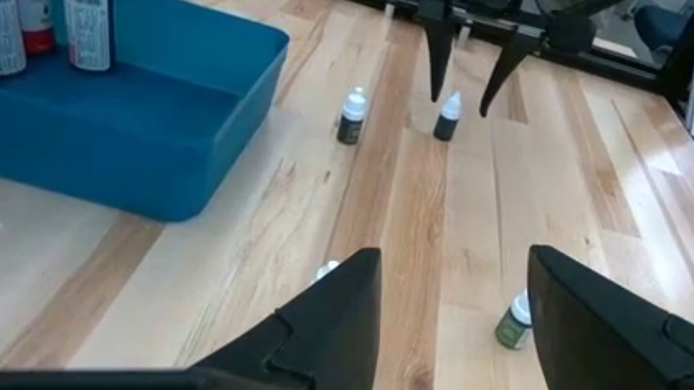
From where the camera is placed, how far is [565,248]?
41.1 cm

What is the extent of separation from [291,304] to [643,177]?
55.0 centimetres

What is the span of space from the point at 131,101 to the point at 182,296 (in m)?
0.203

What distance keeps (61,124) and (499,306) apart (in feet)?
0.934

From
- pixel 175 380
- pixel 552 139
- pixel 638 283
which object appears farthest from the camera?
pixel 552 139

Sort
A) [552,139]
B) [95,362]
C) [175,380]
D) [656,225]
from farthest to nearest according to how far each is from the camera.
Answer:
1. [552,139]
2. [656,225]
3. [95,362]
4. [175,380]

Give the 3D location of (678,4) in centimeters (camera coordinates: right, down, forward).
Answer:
(165.7, -95.8, 247.0)

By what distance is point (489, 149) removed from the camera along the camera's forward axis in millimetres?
507

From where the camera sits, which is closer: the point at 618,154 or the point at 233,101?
the point at 233,101

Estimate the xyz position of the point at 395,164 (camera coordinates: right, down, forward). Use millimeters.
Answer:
(42, -26, 454)

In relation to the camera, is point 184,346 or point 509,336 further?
point 509,336

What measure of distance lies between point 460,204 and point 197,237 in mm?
203

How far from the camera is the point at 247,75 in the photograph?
0.470 m

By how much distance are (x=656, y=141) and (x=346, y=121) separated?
0.405 meters

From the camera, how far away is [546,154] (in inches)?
20.54

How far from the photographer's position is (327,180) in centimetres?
41.9

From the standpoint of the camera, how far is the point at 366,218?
0.393 metres

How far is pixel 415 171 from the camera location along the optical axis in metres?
0.453

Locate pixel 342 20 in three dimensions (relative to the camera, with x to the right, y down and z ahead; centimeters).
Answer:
(-0.4, -22.3, 68.5)

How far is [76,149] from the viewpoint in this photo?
12.76 inches

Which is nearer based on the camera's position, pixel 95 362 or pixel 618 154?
pixel 95 362

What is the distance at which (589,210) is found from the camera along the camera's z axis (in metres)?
0.460

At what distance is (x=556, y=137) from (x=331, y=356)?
545 mm
